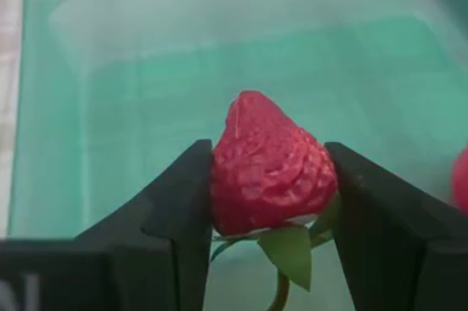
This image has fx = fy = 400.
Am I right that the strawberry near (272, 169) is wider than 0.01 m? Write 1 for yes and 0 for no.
1

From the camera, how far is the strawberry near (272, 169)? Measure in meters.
0.086

